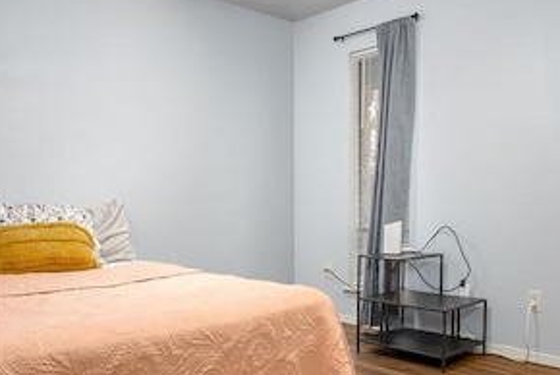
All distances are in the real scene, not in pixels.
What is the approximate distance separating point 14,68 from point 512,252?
3.21 m

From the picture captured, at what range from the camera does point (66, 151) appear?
11.7 ft

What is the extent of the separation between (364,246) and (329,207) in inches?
17.3

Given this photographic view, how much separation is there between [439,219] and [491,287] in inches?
23.1

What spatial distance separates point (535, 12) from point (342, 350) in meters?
2.36

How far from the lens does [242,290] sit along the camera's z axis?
2350mm

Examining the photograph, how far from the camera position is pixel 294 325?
2.17 meters

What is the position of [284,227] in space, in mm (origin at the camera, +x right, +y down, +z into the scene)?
(51, 367, 4740)

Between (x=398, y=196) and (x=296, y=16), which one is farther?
(x=296, y=16)

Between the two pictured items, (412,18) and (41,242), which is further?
(412,18)

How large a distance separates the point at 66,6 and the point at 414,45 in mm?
2285

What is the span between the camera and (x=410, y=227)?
12.7 ft

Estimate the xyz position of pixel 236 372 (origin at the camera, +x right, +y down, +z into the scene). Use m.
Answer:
(-0.16, 0.69, 1.96)

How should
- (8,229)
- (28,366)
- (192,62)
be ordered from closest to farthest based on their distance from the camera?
(28,366)
(8,229)
(192,62)

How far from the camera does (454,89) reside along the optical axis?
12.1 ft

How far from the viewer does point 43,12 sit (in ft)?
11.7

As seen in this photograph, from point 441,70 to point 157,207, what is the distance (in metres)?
2.19

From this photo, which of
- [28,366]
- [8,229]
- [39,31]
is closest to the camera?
[28,366]

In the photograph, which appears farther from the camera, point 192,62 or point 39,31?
point 192,62

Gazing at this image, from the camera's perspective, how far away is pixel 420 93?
3.89 metres

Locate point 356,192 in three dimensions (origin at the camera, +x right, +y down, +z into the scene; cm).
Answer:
(62, 6, 439)

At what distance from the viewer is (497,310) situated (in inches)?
133

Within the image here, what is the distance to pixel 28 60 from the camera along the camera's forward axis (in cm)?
347
